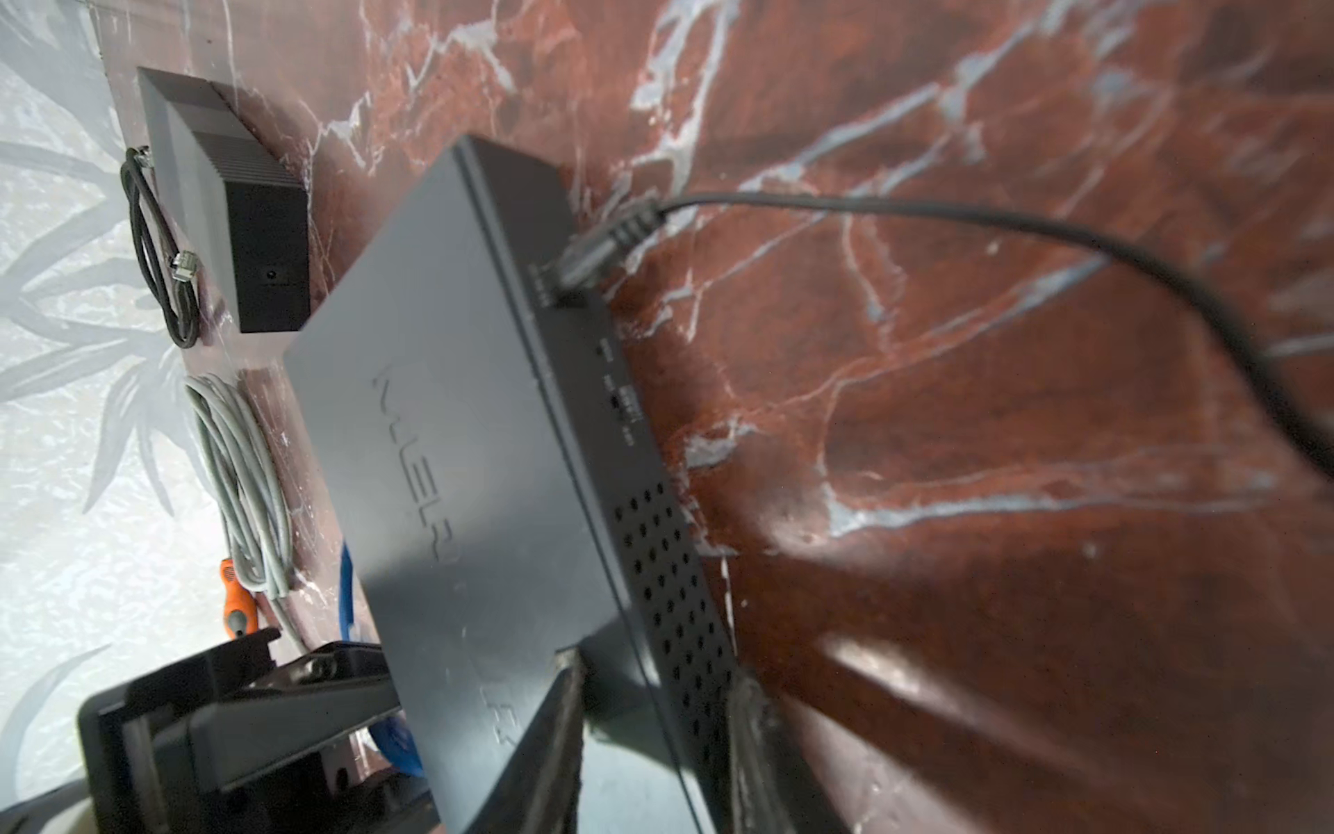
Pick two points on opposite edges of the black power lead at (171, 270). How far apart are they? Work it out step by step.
Real size ≈ 16.0 cm
Endpoints: (123, 163), (199, 332)
Apparent size = √((199 - 123)² + (332 - 163)²) = 185 px
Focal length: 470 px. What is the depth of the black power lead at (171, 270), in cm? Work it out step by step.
Distance from the camera = focal length × real size / apparent size = 470 × 16.0 / 185 = 40.6 cm
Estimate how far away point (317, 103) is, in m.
0.179
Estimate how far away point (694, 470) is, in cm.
10.1
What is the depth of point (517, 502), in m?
0.094
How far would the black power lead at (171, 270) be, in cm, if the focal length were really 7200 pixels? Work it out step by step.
Distance from the camera = focal length × real size / apparent size = 7200 × 16.0 / 185 = 622.7 cm
